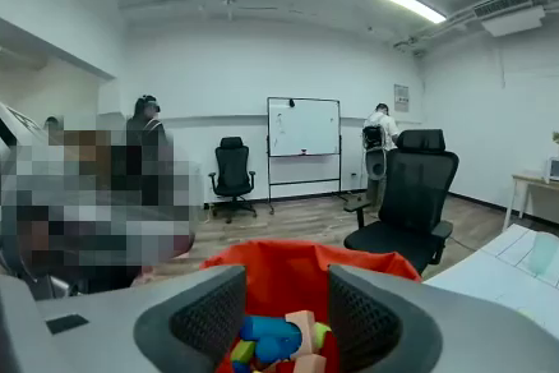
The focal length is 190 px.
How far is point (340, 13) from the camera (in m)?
2.735
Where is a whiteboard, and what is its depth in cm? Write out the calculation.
Location: (306, 129)
Edges: (303, 100), (303, 155)
Apparent span = 155 - 100 = 55 px
Actual span: about 87.6 cm
Distance = focal length * actual span / apparent span = 190 * 87.6 / 55 = 302.6 cm
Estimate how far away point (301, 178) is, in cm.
324.5
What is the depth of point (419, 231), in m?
1.131
